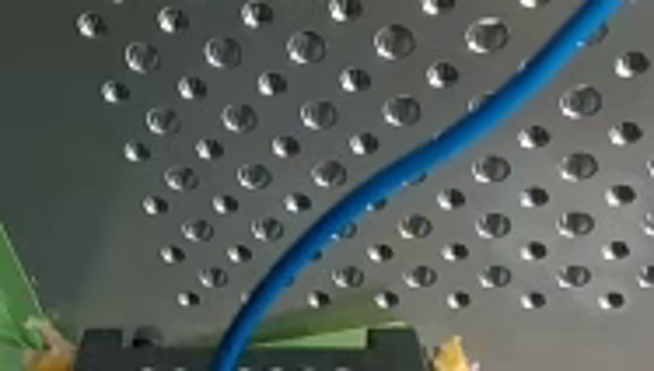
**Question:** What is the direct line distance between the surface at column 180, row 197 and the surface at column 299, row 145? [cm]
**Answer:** approx. 3.9 centimeters

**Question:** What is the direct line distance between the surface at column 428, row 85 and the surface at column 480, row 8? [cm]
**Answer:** approx. 2.4 centimeters

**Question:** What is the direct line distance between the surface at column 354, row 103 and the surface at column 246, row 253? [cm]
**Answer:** approx. 6.8 centimeters

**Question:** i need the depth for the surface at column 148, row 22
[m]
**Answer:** approx. 0.247 meters

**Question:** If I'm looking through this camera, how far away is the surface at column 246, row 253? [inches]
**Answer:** approx. 12.0 inches

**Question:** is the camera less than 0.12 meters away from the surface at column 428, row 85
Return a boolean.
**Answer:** false

